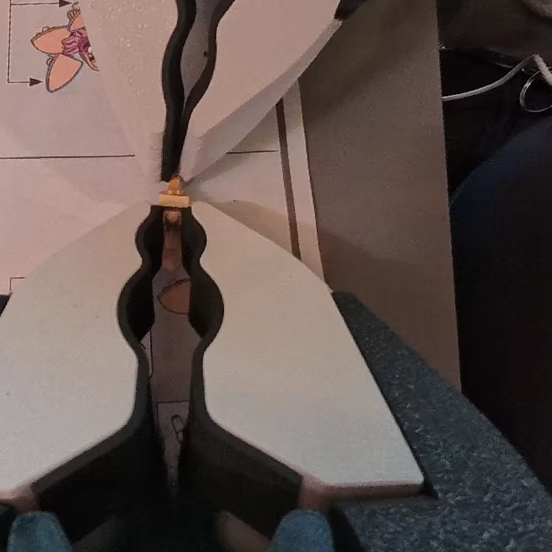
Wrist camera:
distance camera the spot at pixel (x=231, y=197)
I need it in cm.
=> The spot at pixel (x=231, y=197) sits about 15.1 cm away.
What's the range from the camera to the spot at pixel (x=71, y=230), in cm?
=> Somewhere near 13.6 cm.
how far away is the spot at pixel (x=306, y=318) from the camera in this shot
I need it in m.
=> 0.093 m.
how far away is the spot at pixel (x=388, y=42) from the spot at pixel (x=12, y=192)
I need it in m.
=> I'd say 0.128 m.
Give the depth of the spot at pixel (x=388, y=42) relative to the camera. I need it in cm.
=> 17.6 cm from the camera.
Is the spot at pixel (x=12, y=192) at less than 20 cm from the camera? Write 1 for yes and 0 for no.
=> 1
